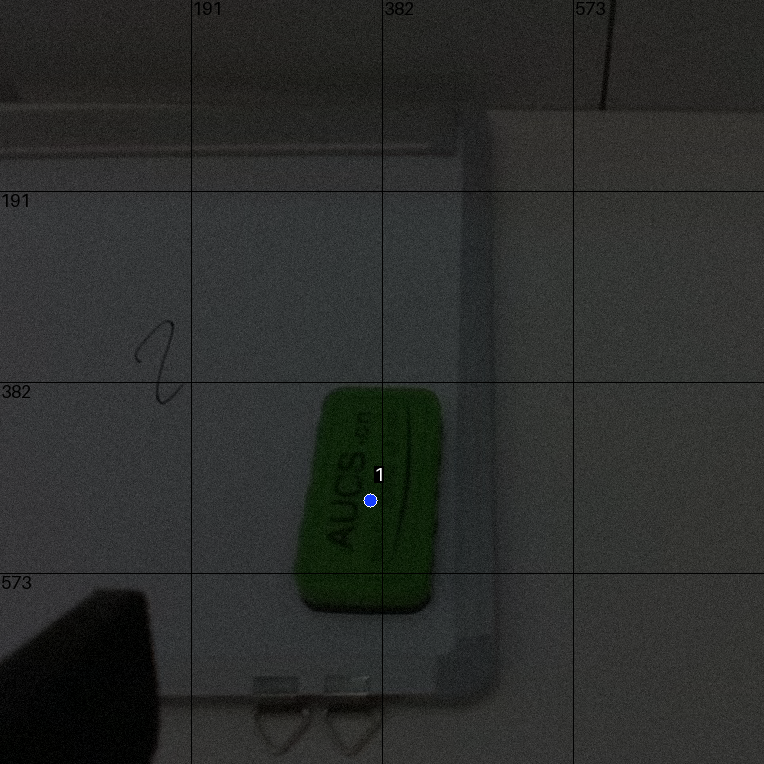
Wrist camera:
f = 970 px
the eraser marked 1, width 5.8 cm
